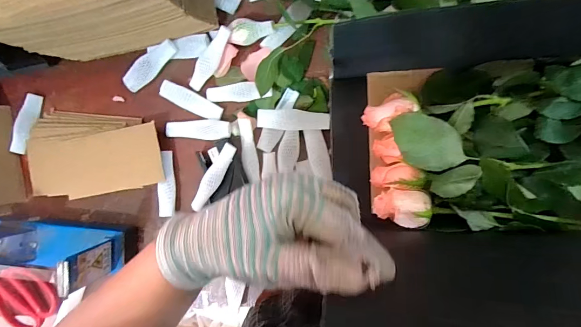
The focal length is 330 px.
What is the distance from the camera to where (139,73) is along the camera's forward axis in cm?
44.5

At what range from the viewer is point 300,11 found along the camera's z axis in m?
0.410

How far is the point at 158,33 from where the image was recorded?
418 mm

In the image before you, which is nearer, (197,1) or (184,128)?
(197,1)

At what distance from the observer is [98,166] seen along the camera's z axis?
56.3 cm

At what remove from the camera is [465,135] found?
11.70 inches

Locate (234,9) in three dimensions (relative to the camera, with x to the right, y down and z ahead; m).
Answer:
(-0.073, -0.200, 0.433)

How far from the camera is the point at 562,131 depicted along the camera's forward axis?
0.274 meters

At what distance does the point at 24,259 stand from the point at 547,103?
62.6cm

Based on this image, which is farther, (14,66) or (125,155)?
(125,155)

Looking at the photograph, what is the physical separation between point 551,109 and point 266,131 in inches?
11.47

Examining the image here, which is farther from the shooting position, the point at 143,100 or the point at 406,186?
the point at 143,100

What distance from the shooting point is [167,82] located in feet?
1.464

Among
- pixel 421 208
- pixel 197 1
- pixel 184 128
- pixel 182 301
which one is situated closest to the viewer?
pixel 182 301

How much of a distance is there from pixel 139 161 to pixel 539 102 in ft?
2.005

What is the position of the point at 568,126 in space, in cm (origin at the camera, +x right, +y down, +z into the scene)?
(22.9, -3.0, 27.4)

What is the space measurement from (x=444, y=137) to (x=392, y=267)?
13.8 cm

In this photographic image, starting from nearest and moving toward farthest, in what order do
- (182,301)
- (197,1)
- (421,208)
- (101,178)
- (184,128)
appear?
(182,301) < (421,208) < (197,1) < (184,128) < (101,178)

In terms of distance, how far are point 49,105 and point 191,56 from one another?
0.753ft

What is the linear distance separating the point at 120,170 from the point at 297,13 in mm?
423

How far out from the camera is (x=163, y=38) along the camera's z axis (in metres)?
0.431

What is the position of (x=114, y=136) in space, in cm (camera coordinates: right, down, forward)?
(-30.7, -4.8, 58.2)

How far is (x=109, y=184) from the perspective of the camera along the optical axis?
0.591m
